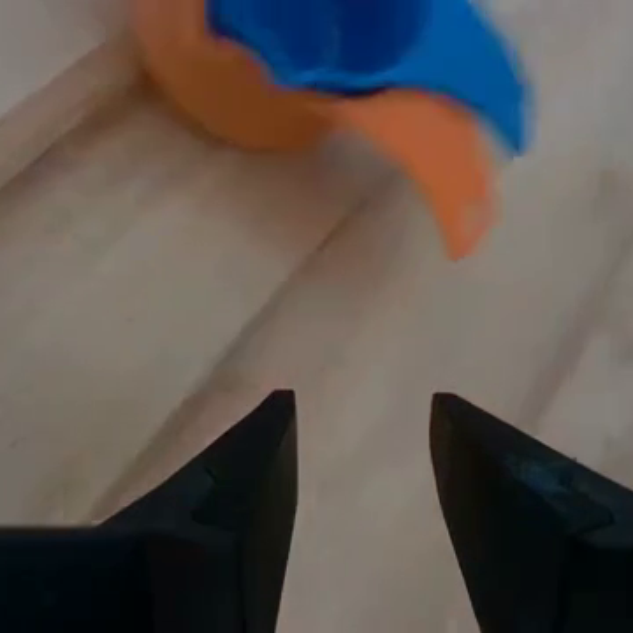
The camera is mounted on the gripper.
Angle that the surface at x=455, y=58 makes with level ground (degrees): 6 degrees
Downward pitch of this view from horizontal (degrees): 59 degrees
